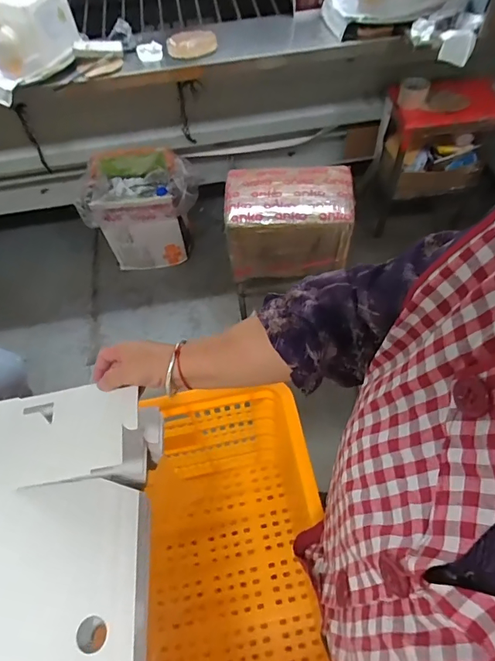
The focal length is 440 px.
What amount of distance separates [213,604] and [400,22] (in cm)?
177.7

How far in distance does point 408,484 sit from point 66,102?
1493 millimetres

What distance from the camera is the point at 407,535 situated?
25.7 cm

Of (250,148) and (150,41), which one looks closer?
(150,41)

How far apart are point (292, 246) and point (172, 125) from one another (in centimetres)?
68.9

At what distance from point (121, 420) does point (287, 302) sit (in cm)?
23.5

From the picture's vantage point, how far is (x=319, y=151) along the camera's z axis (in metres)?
1.826

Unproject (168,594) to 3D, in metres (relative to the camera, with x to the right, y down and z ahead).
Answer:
(-0.153, 0.508, 0.848)

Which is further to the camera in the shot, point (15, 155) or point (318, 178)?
point (15, 155)

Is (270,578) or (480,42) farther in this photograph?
(480,42)

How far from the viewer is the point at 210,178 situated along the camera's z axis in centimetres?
180.3

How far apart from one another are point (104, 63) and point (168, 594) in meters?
1.373

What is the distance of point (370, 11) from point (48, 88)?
1045 mm

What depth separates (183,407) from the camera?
68.4 centimetres

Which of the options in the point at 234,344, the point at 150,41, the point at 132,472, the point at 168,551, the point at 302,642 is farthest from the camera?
the point at 150,41

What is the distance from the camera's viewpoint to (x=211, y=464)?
36.99 inches

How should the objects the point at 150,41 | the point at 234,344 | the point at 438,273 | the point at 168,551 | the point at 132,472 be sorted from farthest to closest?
the point at 150,41
the point at 168,551
the point at 132,472
the point at 234,344
the point at 438,273

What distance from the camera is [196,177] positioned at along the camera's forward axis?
1764 millimetres

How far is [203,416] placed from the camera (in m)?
0.737

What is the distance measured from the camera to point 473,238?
10.57 inches

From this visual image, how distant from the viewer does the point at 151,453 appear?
56.7cm

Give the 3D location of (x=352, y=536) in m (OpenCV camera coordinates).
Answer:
(0.072, 0.141, 0.300)

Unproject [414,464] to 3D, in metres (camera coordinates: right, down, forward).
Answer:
(0.104, 0.083, 0.273)
